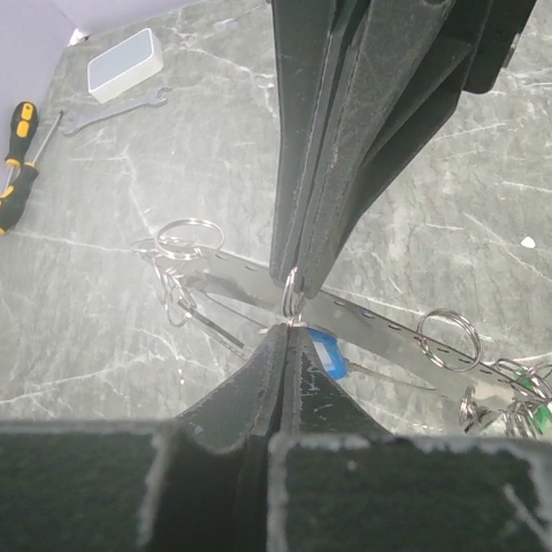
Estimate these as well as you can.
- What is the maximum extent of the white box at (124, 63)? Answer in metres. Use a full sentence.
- The object referred to as the white box at (124, 63) is roughly 0.112 m long.
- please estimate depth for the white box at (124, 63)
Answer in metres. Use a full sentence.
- The image puts the white box at (124, 63) at a depth of 0.649 m.
